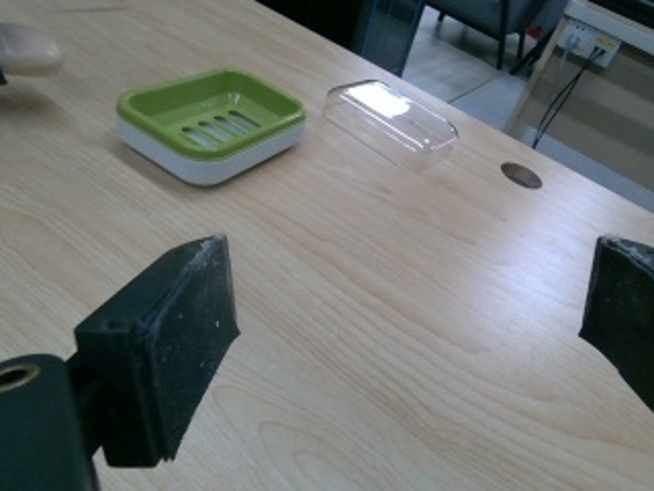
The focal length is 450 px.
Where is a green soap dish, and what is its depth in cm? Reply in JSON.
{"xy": [209, 121], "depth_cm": 37.6}
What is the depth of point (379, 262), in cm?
31.6
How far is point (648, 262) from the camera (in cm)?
8.5
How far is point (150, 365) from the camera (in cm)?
6.4
